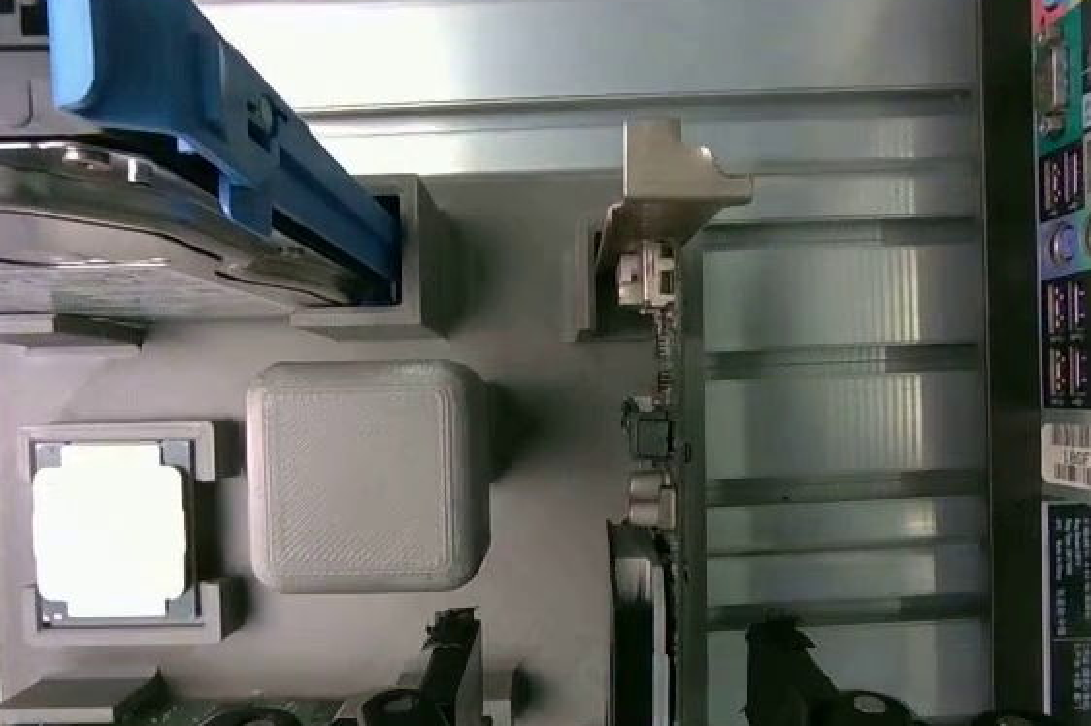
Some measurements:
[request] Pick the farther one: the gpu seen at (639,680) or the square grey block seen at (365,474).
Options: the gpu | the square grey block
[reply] the gpu
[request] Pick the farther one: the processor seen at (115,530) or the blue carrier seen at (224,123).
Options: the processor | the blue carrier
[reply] the processor
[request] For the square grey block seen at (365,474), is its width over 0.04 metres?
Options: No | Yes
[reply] No
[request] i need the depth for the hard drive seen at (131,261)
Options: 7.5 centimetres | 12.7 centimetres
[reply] 12.7 centimetres
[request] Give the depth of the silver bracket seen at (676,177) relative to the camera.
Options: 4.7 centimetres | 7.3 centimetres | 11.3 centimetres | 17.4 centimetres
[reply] 11.3 centimetres
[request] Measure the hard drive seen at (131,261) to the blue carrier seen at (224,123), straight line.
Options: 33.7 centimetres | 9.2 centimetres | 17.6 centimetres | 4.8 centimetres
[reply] 4.8 centimetres
